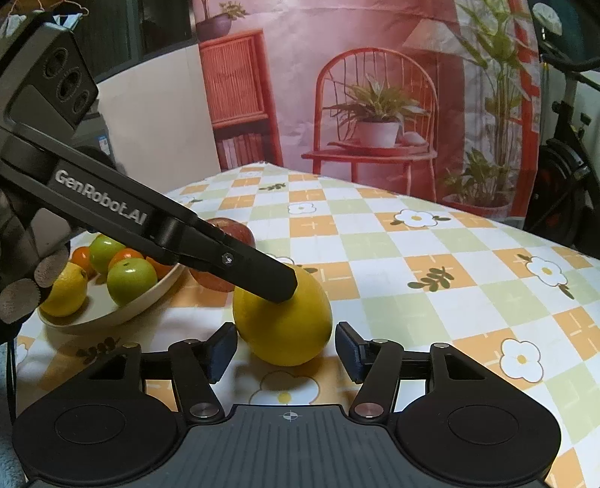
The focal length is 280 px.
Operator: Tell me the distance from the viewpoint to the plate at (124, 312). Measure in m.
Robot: 0.192 meters.
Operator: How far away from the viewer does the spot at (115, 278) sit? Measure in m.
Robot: 0.204 meters.
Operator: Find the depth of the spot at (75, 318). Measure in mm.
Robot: 220 millimeters.
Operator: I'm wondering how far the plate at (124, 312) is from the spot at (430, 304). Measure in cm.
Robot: 24.0 centimeters.
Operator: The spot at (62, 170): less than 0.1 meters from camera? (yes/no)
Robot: Yes.
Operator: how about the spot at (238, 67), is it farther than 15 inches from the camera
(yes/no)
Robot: Yes.
